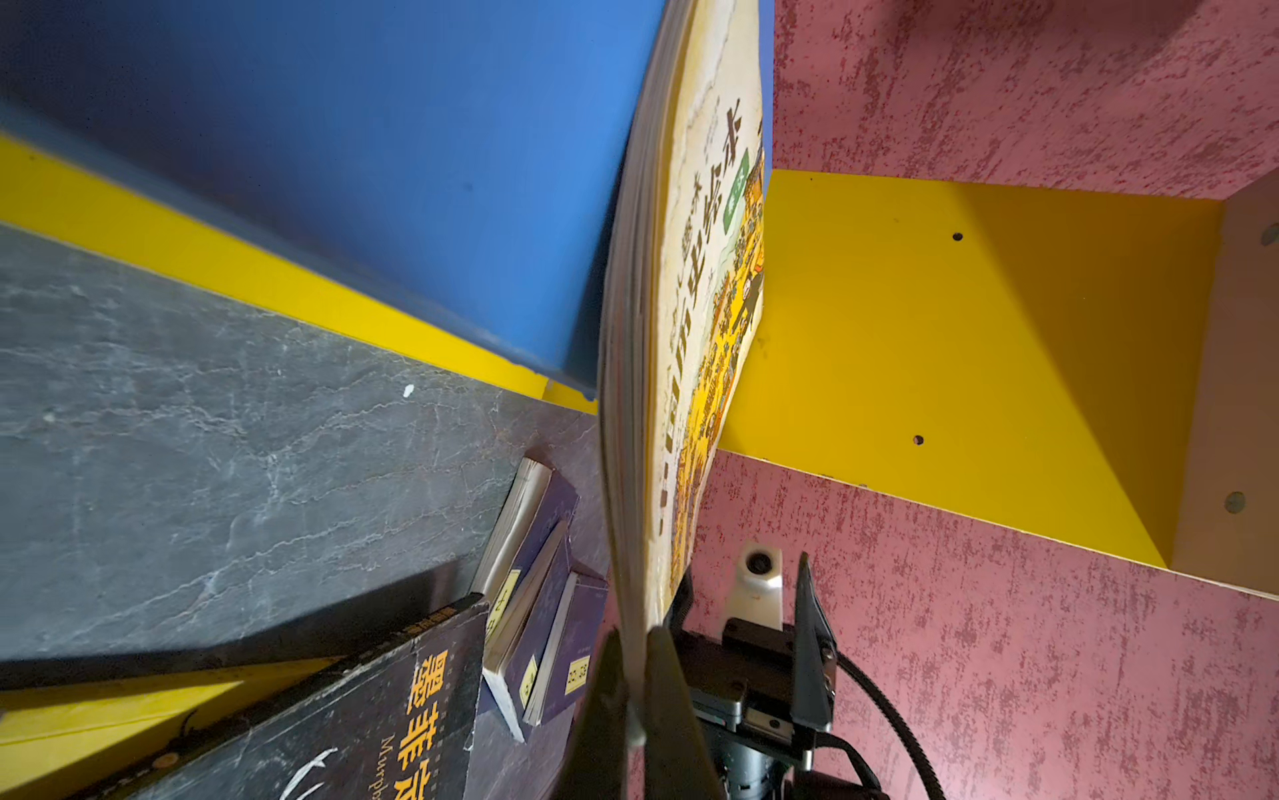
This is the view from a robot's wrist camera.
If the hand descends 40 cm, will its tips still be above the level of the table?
No
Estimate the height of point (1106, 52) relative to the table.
Around 33.5 cm
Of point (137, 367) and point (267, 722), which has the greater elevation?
Point (267, 722)
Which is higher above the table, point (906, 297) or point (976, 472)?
Point (976, 472)
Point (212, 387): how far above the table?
Around 0.0 cm
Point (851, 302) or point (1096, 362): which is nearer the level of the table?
Point (851, 302)
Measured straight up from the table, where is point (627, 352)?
Around 15.9 cm
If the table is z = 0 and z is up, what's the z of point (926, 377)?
Around 26.9 cm
